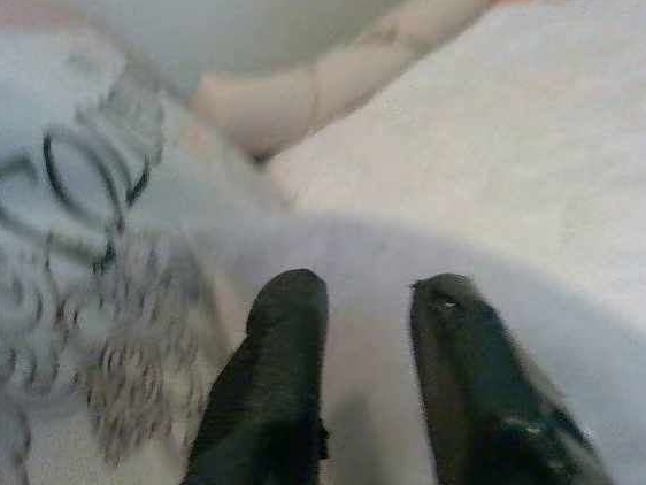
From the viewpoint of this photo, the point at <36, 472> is 123 mm away.
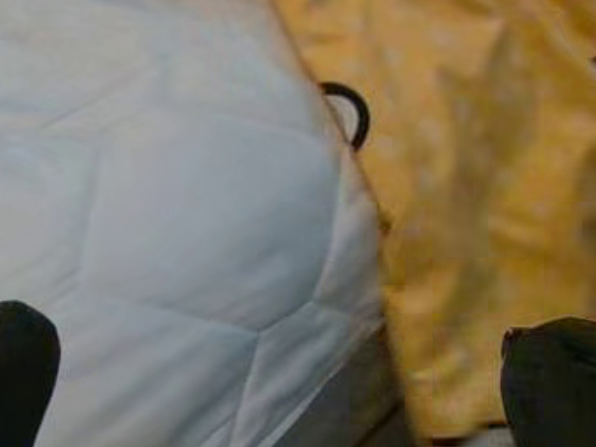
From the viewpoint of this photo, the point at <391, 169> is 369 mm away.
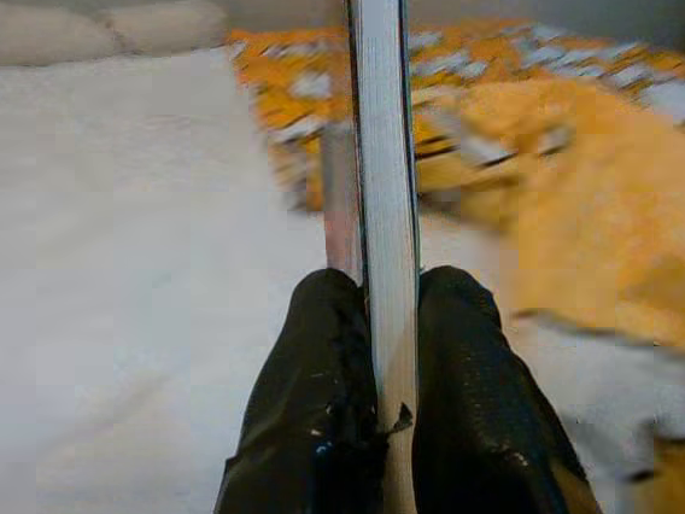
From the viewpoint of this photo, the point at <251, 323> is 394 mm away.
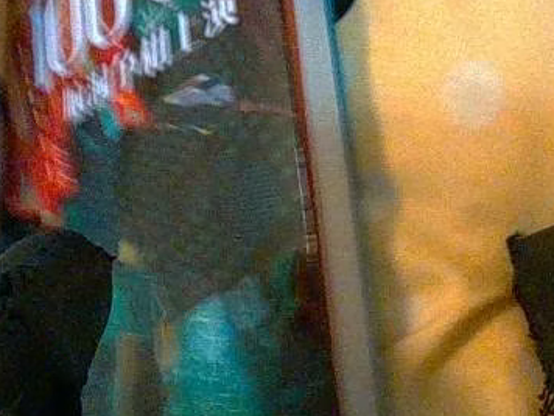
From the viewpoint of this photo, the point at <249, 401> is 111 mm away.
